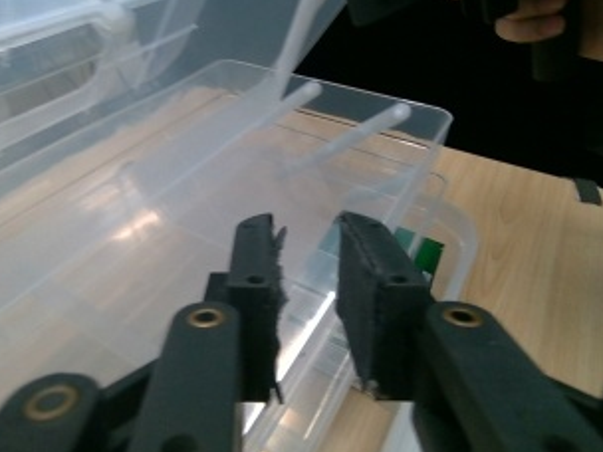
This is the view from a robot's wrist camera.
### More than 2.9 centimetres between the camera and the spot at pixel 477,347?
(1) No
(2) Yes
2

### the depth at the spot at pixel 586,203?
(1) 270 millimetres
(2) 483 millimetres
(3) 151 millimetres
2

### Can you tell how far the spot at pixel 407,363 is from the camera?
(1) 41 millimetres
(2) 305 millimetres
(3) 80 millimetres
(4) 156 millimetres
3

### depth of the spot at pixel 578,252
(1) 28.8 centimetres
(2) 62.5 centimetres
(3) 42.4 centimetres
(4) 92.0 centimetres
3

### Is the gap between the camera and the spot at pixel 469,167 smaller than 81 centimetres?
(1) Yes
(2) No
1

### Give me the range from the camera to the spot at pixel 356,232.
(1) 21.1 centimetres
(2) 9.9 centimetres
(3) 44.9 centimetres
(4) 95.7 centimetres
2

